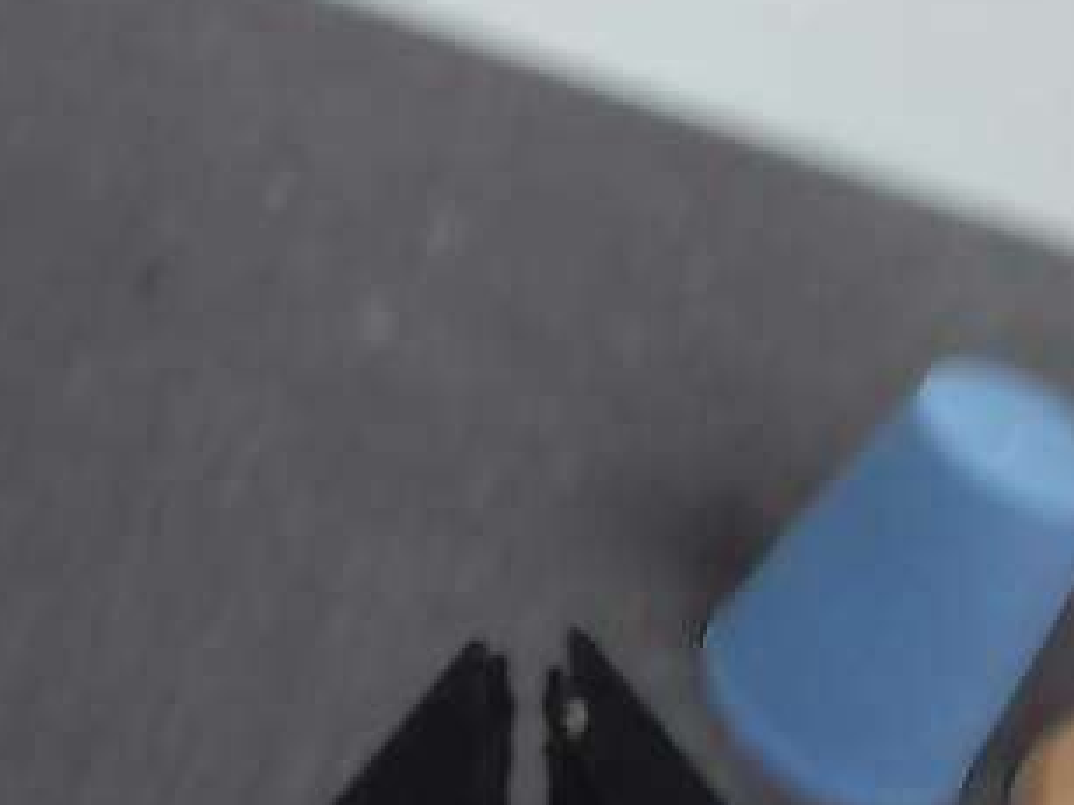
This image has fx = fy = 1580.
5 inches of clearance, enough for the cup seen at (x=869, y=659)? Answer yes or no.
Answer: Yes.
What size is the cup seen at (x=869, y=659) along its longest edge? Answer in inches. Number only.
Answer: 5.1
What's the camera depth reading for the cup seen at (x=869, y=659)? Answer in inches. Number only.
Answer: 16.6
